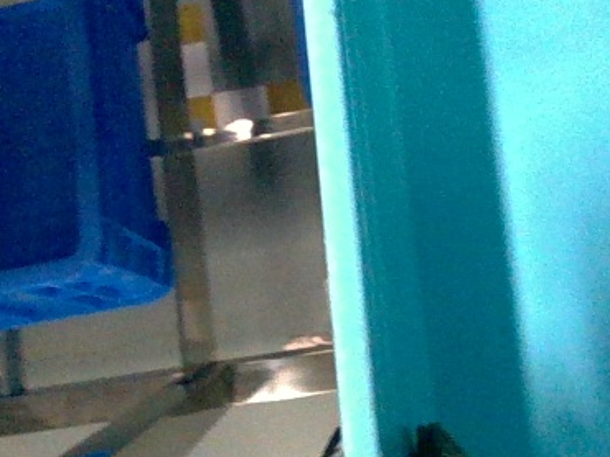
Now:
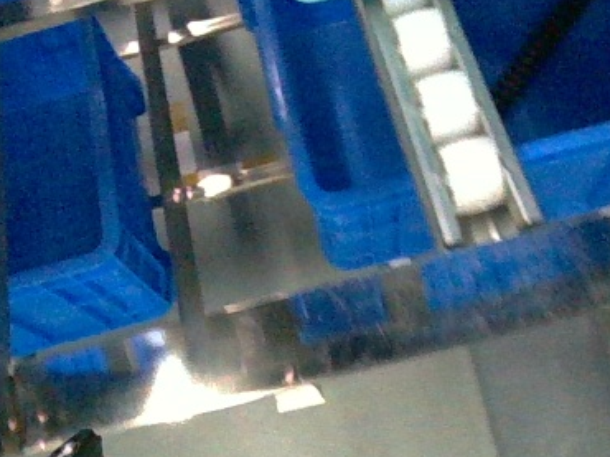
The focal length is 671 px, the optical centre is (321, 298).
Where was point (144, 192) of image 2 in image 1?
[141, 148]
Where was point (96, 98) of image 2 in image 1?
[77, 36]
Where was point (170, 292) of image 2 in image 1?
[169, 275]
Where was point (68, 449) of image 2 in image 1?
on the gripper
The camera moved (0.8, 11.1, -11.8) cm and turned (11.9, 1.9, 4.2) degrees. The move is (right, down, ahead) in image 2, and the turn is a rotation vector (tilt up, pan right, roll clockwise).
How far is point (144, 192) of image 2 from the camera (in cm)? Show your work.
Same point in image 1: (141, 148)
Lens distortion: small
Corrected for the turn = (141, 148) rotated by (-11.9, -1.9, -4.2) degrees = (116, 303)
Shift in y = 303 - 192 = 111 px
Pixels from centre = 303 - 298 = 5 px
Depth = (focal length · move down - pixels from centre · move ahead) / shift = (671 · 11.1 - 5 · (-11.8)) / 111 = (7448.1 - (-59)) / 111 = 7507.1 / 111 = 67.6 cm
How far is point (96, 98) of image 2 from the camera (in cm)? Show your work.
Same point in image 1: (77, 36)
Lens distortion: small
Corrected for the turn = (77, 36) rotated by (-11.9, -1.9, -4.2) degrees = (52, 202)
Shift in y = 202 - 98 = 104 px
Pixels from centre = 202 - 298 = -96 px
Depth = (focal length · move down - pixels from centre · move ahead) / shift = (671 · 11.1 - (-96) · (-11.8)) / 104 = (7448.1 - 1132.8) / 104 = 6315.3 / 104 = 60.7 cm
